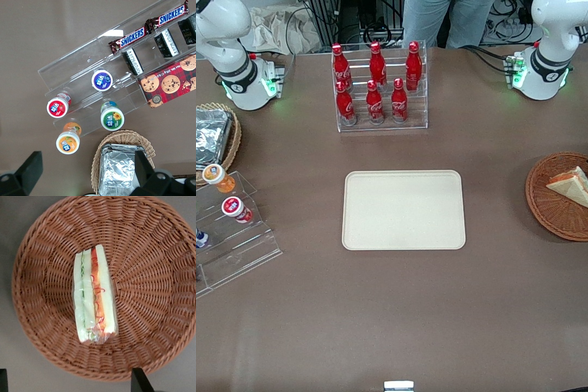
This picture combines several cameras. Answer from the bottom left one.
Q1. How far from the camera would you say pixel (91, 330) is?
A1. 0.256m

Q2. From the camera, how far is the round reddish-brown wicker basket seen at (161, 255)?
A2. 0.344m

Q3. Camera-to-pixel (78, 351) range?
A3. 0.366m

